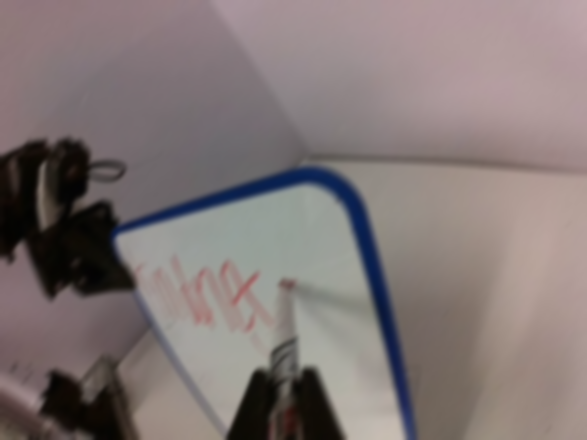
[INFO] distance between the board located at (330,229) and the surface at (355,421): 12.4 centimeters
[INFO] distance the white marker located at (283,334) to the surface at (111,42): 69.2 centimeters
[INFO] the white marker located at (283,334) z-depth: 10.9 centimeters
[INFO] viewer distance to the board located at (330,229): 11.9 centimeters
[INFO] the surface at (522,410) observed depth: 20.4 centimeters
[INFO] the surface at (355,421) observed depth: 15.8 centimeters
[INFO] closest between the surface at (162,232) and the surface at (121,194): the surface at (162,232)
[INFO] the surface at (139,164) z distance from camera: 61.0 centimeters
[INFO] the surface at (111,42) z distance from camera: 52.1 centimeters
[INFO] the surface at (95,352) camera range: 59.7 centimeters
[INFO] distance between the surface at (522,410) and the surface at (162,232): 34.5 centimeters
